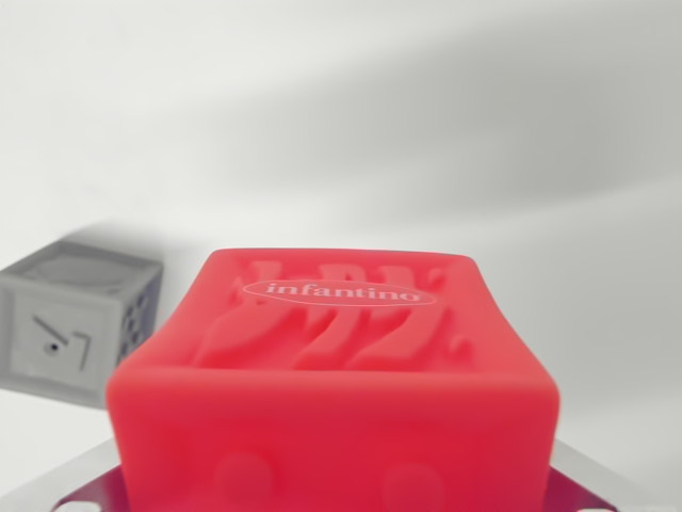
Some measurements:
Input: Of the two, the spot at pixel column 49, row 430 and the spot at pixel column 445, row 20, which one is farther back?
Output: It's the spot at pixel column 49, row 430.
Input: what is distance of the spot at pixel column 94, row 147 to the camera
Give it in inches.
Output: It's roughly 10 inches from the lens.
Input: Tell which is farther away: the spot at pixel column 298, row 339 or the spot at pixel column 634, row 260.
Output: Probably the spot at pixel column 634, row 260.
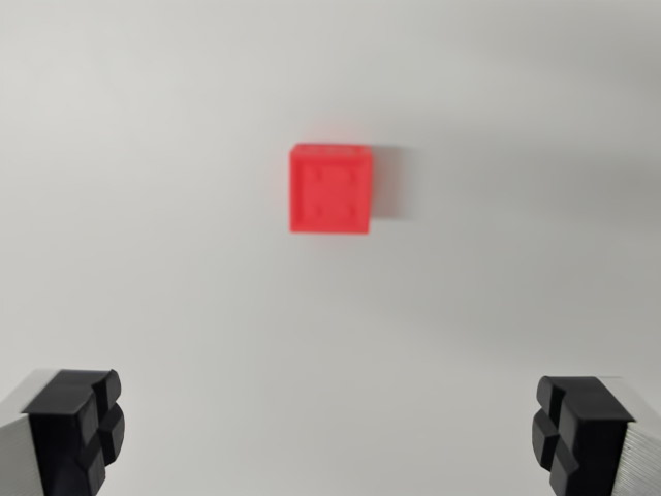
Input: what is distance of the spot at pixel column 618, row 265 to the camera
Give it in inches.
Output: It's roughly 16 inches from the lens.
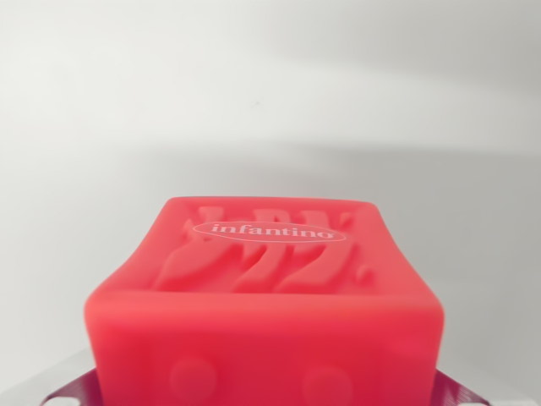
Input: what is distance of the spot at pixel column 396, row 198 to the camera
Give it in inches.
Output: It's roughly 7 inches from the lens.
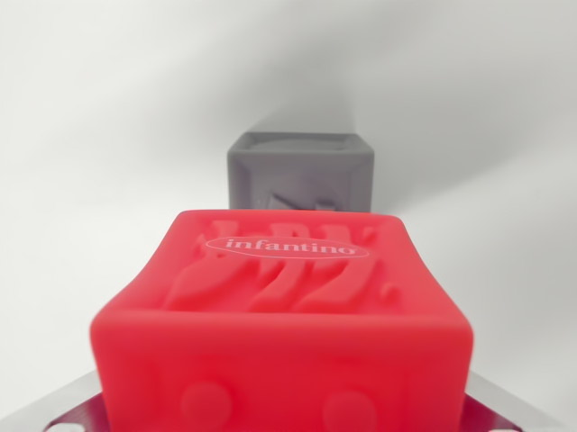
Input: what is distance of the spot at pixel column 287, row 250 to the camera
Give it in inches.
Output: It's roughly 4 inches from the lens.
